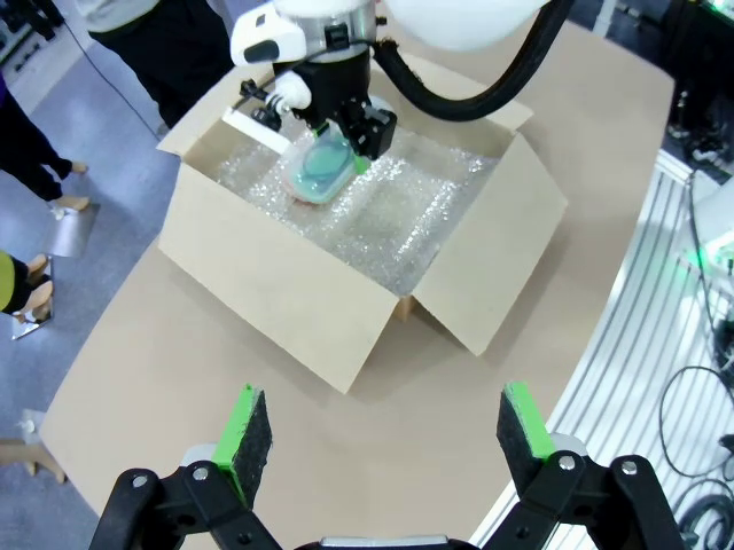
pixel (506,49) depth:
65 centimeters
pixel (15,361) depth:
152 centimeters
pixel (514,325) depth:
49 centimeters
pixel (172,283) depth:
55 centimeters
